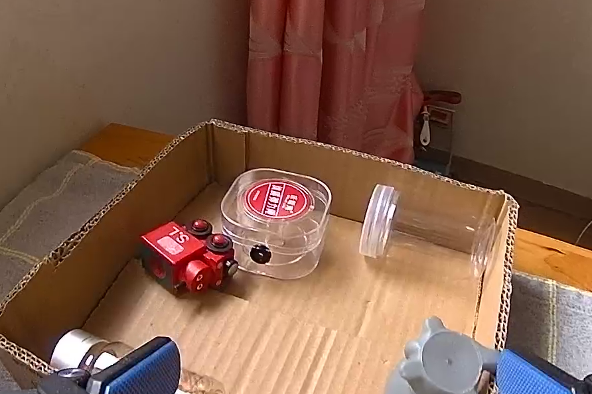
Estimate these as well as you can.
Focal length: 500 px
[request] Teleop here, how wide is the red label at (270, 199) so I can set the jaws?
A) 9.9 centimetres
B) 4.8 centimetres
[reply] B
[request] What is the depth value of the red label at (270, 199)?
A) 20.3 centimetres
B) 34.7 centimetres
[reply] B
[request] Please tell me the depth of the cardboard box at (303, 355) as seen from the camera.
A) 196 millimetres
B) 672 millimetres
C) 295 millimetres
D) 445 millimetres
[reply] C
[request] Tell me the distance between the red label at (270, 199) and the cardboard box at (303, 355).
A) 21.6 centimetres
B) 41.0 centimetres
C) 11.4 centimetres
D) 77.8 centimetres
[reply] C
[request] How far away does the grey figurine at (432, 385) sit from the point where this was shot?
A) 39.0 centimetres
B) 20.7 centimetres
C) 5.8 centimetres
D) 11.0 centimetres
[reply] B
